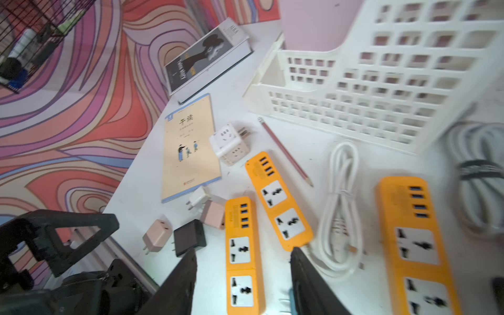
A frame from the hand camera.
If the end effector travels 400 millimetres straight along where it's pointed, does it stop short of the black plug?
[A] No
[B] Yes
A

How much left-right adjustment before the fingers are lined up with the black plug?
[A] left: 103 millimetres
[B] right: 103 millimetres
A

